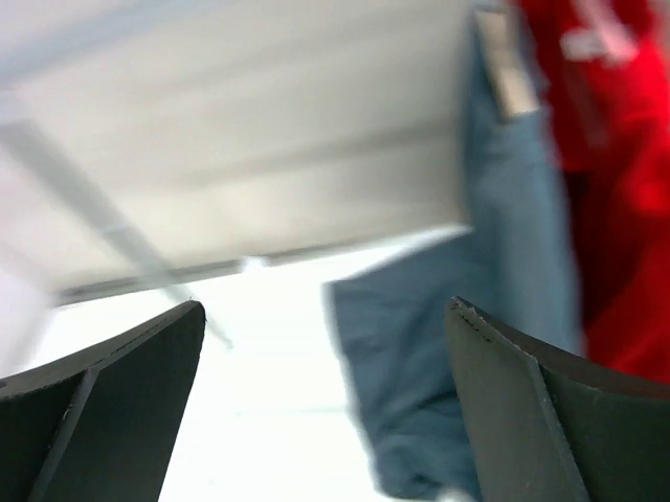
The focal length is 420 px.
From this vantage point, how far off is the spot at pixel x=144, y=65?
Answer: approx. 20.9 inches
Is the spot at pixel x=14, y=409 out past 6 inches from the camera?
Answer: no
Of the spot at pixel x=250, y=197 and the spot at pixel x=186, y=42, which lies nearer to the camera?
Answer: the spot at pixel x=186, y=42
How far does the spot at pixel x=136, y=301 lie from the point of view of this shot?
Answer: approx. 33.0 inches
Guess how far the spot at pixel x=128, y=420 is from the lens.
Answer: approx. 3.8 inches
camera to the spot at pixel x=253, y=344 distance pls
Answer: approx. 26.5 inches
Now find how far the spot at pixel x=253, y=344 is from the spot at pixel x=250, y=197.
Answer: approx. 9.7 inches
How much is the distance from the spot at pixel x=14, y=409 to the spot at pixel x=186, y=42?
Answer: approx. 21.6 inches
